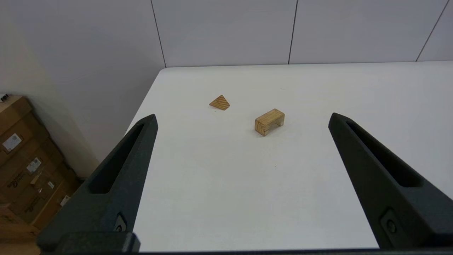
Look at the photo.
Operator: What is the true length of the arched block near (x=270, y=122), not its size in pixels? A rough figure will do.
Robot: 3 inches.
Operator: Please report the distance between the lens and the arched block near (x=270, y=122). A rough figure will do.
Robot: 18 inches.
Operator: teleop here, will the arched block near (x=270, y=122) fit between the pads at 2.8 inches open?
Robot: Yes.
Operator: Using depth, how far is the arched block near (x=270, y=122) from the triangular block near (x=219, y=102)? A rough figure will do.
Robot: 6 inches.
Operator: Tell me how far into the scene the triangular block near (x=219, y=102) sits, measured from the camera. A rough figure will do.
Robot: 22 inches.
